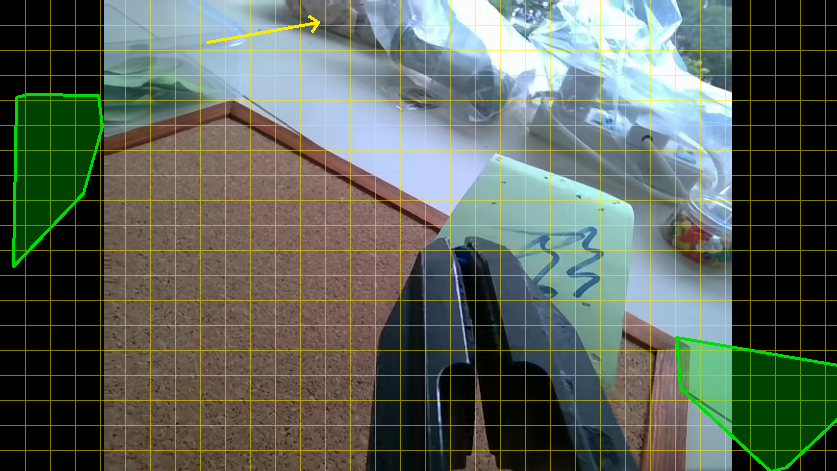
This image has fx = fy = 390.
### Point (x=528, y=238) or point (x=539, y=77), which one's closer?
point (x=528, y=238)

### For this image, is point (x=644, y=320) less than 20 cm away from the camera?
no

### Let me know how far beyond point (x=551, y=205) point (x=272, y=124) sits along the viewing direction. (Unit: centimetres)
19 cm

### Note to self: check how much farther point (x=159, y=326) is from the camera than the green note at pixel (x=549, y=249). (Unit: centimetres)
6 cm

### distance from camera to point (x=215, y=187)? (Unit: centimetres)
26 cm

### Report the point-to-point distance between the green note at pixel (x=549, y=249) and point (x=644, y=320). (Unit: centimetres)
16 cm

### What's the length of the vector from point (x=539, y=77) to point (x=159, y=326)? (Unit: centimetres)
40 cm

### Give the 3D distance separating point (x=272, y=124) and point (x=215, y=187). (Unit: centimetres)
9 cm

